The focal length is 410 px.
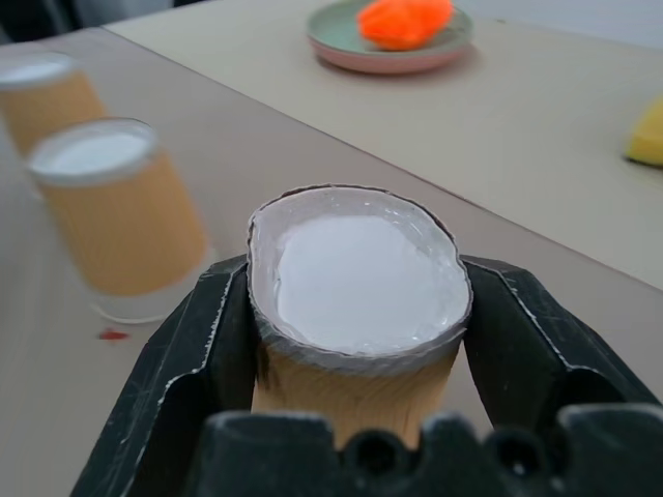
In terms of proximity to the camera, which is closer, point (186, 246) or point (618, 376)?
point (618, 376)

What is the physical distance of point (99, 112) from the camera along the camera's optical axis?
27.6 centimetres

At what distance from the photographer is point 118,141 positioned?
186 mm

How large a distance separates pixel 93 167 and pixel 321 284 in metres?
0.13

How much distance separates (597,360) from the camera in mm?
61

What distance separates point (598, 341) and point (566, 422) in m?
0.02

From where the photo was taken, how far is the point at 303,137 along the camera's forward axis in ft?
1.19

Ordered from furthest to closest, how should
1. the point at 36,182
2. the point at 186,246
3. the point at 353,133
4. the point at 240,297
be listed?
the point at 353,133
the point at 186,246
the point at 36,182
the point at 240,297

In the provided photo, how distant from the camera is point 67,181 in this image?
16.6cm

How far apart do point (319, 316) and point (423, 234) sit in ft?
0.12

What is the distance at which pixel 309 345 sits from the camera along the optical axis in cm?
7.5

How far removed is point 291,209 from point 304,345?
44 mm

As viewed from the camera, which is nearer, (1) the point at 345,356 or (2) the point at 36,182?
(1) the point at 345,356

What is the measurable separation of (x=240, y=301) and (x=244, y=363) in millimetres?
12

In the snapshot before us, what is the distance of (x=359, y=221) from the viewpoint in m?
0.11

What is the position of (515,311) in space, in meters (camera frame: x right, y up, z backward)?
(0.033, -0.011, -0.071)

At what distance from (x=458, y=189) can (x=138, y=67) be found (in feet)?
1.39

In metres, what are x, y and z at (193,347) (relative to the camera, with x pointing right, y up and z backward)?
(-0.021, -0.016, -0.063)

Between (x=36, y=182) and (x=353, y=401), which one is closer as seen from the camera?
(x=353, y=401)

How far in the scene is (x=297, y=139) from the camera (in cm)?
35.8

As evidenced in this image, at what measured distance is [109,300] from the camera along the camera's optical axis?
0.20 metres

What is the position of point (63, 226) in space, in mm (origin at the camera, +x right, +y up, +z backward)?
(-118, 9, -181)

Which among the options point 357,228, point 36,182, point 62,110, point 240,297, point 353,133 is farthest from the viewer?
point 353,133
